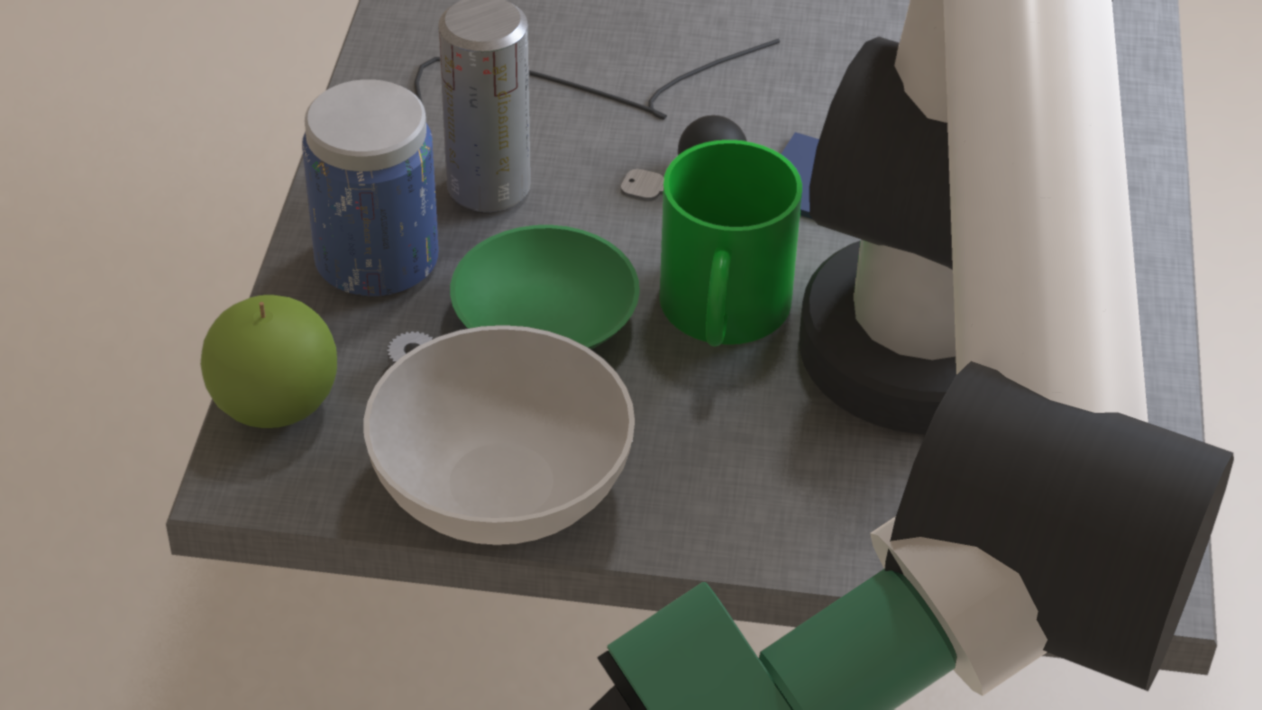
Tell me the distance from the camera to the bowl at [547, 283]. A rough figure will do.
1.4 metres
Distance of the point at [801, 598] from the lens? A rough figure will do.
1.2 metres
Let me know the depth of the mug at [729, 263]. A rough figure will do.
1.3 metres
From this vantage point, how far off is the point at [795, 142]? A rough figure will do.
1.5 metres
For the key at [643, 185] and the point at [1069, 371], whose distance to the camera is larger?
the key at [643, 185]
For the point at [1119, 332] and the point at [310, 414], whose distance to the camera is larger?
the point at [310, 414]
